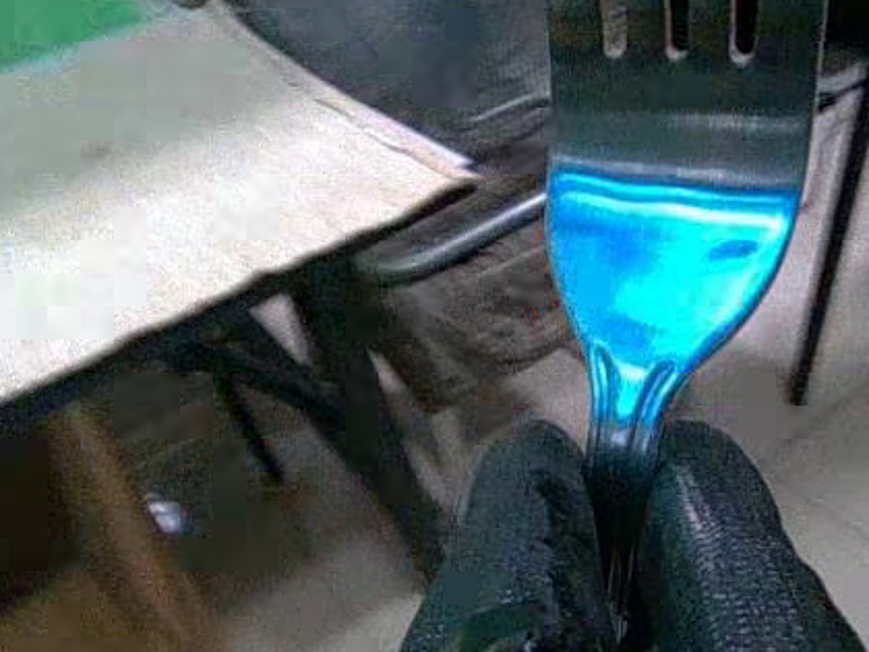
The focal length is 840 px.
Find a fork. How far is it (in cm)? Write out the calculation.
Pixel: (683, 137)
Opposite edges: (551, 251), (783, 251)
Span in the image = 783 - 551 = 232 px
True span ~ 3.1 cm
Depth = focal length * true span / span in the image = 840 * 3.1 / 232 = 11.2 cm
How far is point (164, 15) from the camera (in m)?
0.55
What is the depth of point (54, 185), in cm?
39.9
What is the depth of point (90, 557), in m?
0.47
